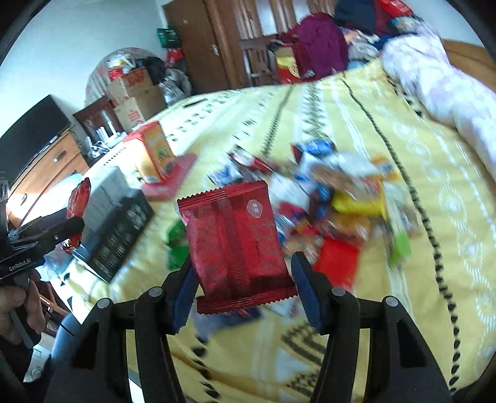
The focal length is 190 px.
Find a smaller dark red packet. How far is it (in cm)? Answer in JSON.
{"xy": [235, 249], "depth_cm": 10.1}
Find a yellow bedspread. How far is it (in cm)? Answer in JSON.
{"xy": [269, 358], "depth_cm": 14.6}
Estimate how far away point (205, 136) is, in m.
0.603
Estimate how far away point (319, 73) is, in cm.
111.7
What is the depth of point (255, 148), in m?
0.480
